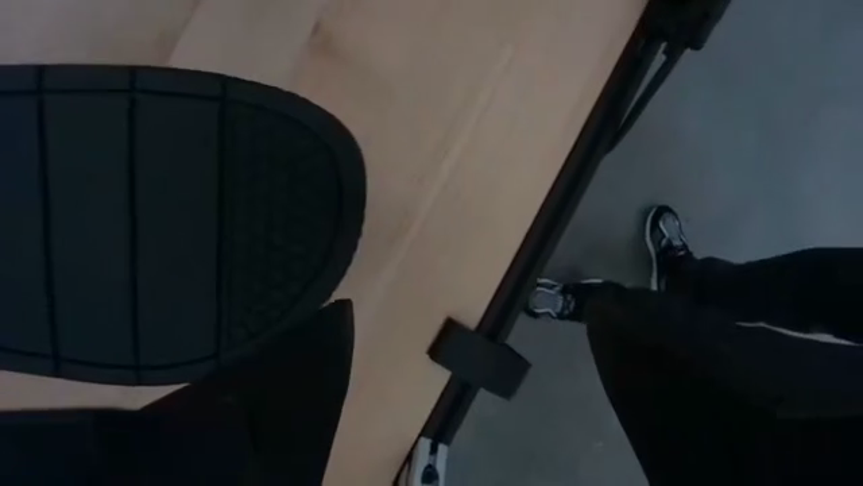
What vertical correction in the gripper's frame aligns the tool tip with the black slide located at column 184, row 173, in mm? up 32 millimetres
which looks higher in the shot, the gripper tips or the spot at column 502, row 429 the gripper tips
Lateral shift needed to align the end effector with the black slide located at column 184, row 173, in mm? left 86 millimetres
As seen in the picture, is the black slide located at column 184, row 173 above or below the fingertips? above
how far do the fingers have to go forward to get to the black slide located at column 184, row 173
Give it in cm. 3.4 centimetres
